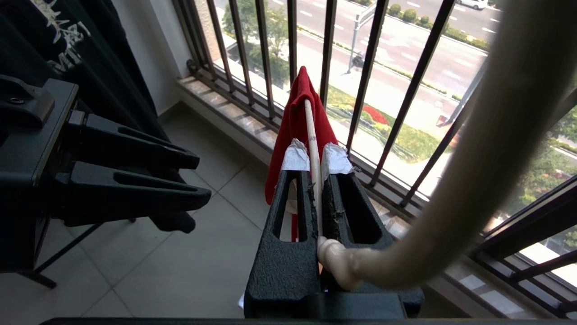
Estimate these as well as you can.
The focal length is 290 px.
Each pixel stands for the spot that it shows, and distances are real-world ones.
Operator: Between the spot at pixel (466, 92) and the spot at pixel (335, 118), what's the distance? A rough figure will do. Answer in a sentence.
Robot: Measured in 3D, the distance from the spot at pixel (466, 92) to the spot at pixel (335, 118) is 48cm.
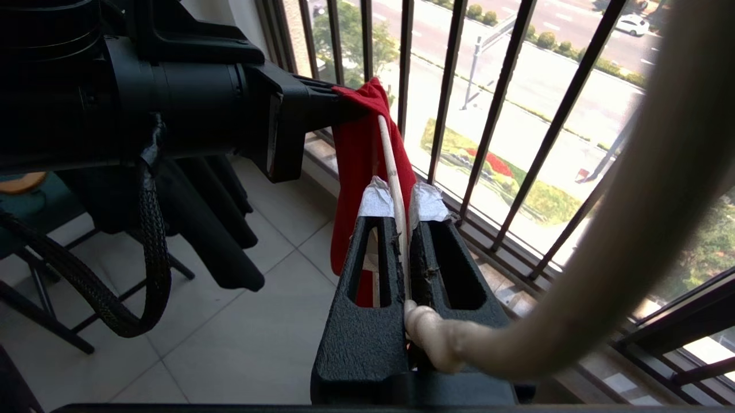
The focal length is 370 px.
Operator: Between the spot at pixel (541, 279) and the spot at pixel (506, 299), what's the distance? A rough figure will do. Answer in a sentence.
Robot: Measured in 3D, the distance from the spot at pixel (541, 279) to the spot at pixel (506, 299) is 11cm.
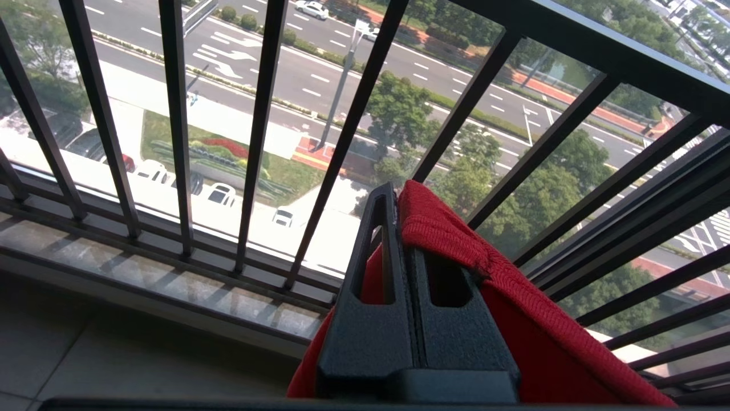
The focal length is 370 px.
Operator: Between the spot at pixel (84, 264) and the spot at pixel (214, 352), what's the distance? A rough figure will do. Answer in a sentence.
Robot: Measured in 3D, the distance from the spot at pixel (84, 264) to the spot at pixel (214, 352) is 44cm.
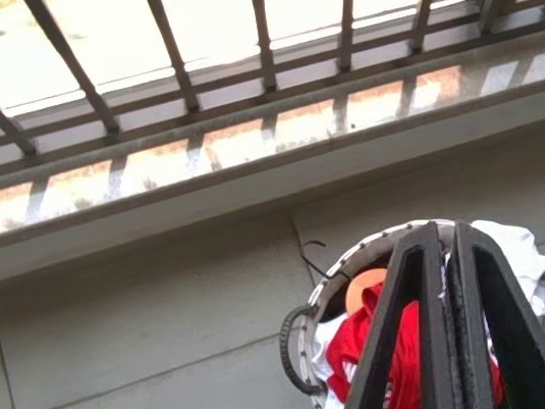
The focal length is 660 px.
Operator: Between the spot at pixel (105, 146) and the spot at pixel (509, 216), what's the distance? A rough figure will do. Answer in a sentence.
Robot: Measured in 3D, the distance from the spot at pixel (105, 146) to the spot at pixel (509, 216) is 83cm.
